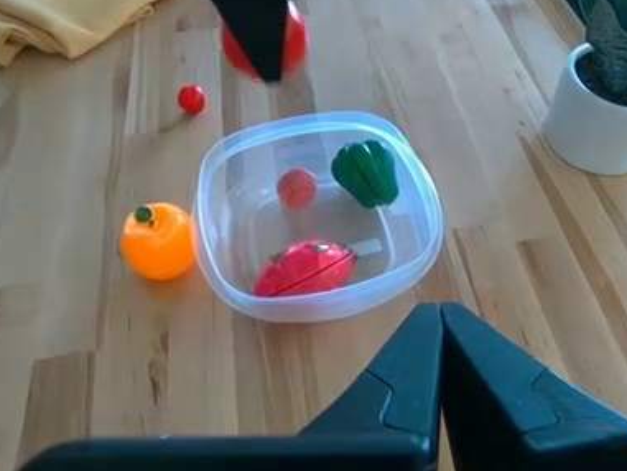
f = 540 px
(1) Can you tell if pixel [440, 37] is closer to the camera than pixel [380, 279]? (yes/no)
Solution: No.
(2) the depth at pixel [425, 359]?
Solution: Approximately 77 millimetres.
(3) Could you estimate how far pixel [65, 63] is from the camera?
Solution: Approximately 576 millimetres.
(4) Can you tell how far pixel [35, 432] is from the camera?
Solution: Approximately 361 millimetres.
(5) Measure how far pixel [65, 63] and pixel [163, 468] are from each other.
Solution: Approximately 619 millimetres.
